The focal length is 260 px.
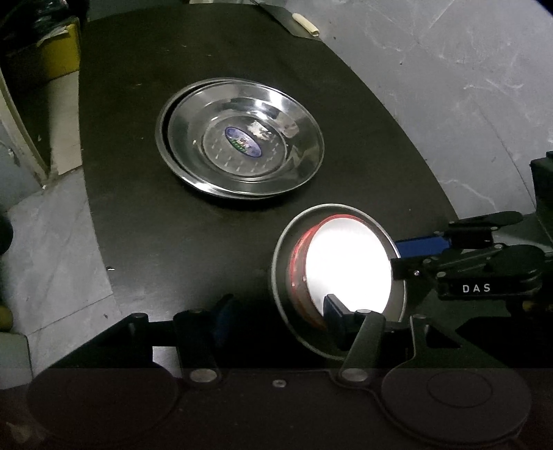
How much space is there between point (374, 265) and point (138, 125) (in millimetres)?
276

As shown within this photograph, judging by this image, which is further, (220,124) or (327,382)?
(220,124)

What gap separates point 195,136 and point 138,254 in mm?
128

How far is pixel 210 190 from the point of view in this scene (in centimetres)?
20.4

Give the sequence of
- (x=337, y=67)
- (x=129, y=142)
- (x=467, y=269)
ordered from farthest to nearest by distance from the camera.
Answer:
1. (x=337, y=67)
2. (x=129, y=142)
3. (x=467, y=269)

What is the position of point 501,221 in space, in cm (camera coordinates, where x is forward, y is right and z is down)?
(18.0, 20.9, -1.7)

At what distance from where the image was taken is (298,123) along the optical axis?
27.4 centimetres

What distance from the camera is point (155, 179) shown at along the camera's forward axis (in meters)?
0.221

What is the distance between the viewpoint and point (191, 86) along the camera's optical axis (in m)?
0.232

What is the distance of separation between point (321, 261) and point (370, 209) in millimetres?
158

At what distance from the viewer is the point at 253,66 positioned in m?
0.328

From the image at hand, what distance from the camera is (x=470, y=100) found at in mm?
281

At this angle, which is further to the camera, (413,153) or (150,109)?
(413,153)

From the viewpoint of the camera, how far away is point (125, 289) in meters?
0.182

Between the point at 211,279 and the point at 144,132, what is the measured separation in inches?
6.87

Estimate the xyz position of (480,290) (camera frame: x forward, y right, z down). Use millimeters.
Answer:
(132, 131, 34)

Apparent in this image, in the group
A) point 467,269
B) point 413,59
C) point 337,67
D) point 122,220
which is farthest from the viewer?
point 337,67

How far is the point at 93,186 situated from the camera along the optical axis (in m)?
0.196

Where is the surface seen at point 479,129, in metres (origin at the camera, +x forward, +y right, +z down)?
(0.290, 0.309, -0.172)

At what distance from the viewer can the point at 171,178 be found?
0.227 m

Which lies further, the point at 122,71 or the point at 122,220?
the point at 122,71

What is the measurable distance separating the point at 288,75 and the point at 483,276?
0.375 m

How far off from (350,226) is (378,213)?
0.442 ft
